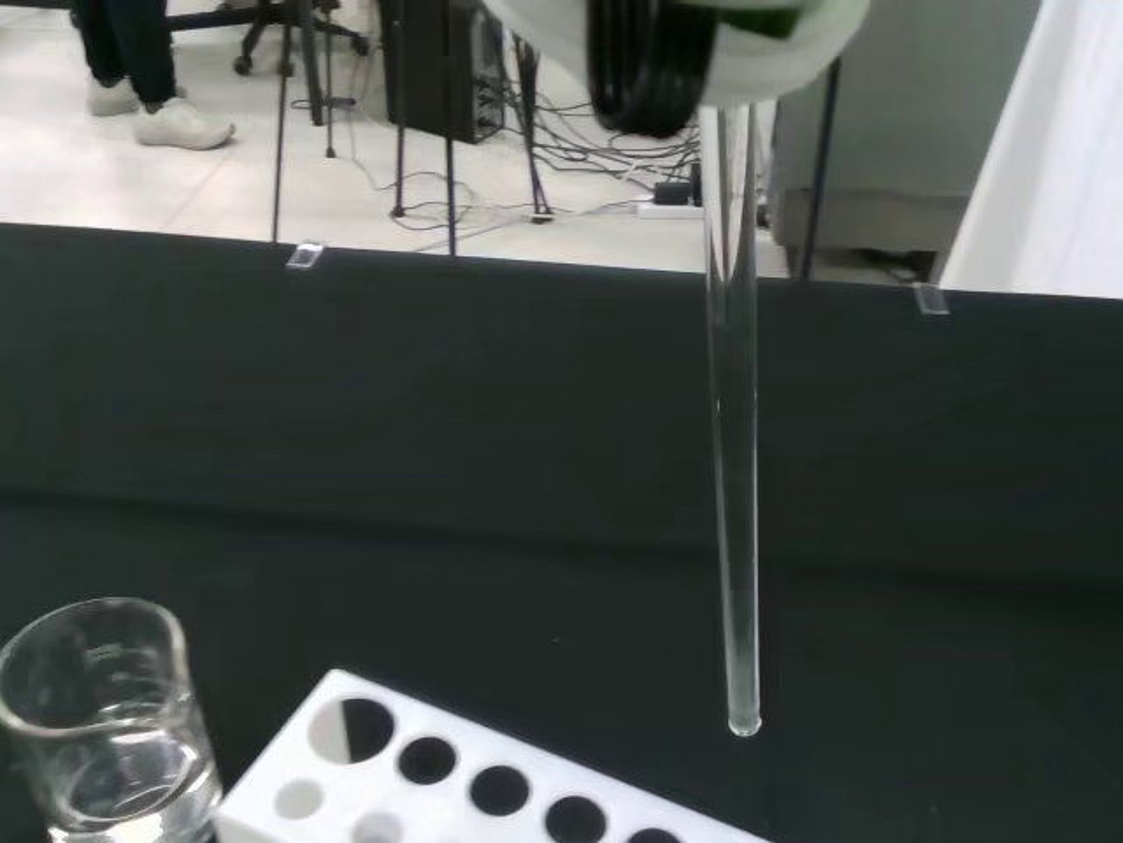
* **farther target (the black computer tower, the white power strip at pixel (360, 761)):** the black computer tower
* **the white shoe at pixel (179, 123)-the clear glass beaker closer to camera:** the clear glass beaker
